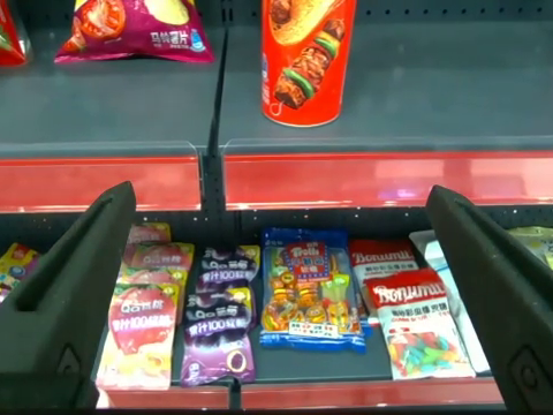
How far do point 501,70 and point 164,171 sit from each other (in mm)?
330

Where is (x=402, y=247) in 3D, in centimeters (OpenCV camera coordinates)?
(24.1, 7.7, 73.2)

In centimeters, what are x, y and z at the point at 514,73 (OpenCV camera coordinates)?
(22.2, -12.6, 36.4)

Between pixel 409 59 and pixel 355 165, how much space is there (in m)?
0.196

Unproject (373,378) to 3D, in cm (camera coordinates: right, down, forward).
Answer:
(14.4, 25.5, 56.0)

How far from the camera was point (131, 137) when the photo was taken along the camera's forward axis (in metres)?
0.271

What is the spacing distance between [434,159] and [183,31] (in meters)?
0.276

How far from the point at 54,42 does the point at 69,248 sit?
1.495 ft

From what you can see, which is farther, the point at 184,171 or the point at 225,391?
the point at 225,391

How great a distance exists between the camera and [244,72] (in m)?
0.374

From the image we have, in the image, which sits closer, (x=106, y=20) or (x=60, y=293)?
(x=60, y=293)

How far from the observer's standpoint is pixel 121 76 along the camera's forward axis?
14.41 inches

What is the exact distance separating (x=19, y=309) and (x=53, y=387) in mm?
24

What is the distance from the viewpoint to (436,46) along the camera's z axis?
426 millimetres

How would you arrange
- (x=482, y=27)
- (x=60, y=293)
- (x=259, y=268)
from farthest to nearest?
(x=259, y=268) → (x=482, y=27) → (x=60, y=293)

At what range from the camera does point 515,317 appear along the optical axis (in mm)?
84

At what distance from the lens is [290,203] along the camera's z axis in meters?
0.270

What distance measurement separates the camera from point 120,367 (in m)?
0.541

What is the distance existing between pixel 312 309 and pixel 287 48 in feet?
1.448

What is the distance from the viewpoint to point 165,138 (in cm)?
27.0

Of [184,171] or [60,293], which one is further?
[184,171]

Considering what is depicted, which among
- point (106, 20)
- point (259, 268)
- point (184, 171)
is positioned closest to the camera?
point (184, 171)

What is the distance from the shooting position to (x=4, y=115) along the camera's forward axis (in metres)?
0.301
